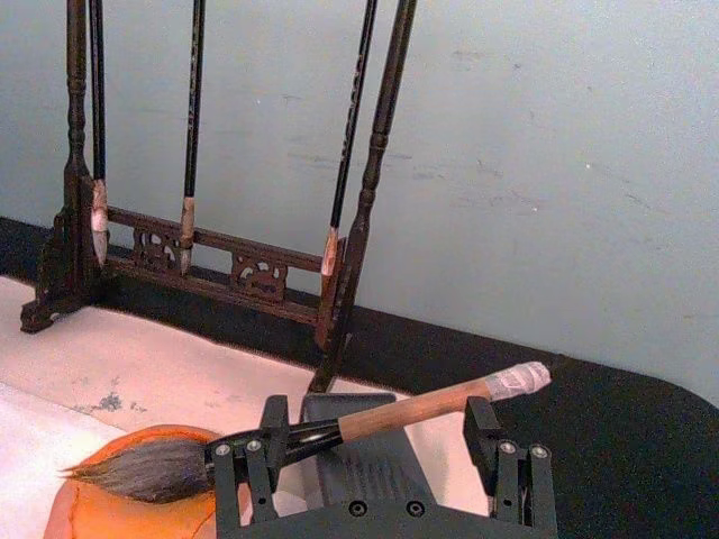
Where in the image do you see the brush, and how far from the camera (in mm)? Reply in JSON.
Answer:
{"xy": [392, 412], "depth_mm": 229}

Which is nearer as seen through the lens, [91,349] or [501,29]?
[91,349]

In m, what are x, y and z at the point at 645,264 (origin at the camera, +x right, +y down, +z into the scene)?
(0.299, -0.006, 0.454)

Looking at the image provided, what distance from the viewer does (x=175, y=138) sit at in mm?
517

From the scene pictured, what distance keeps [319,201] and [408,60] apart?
0.17 m

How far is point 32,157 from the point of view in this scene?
56.7 centimetres

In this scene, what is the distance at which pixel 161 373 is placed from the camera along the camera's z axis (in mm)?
350

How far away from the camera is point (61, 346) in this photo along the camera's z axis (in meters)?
0.36

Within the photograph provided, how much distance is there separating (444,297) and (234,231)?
0.27 meters

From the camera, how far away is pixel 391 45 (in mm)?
291

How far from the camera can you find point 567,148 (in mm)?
435

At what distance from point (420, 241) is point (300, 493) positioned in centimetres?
30.4

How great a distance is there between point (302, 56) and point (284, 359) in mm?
309

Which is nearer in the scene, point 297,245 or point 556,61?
point 556,61

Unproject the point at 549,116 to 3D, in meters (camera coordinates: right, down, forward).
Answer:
(0.188, -0.150, 0.429)

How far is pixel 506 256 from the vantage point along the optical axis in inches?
18.99

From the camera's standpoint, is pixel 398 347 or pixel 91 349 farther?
pixel 398 347

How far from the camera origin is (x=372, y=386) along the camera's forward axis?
38.1 centimetres
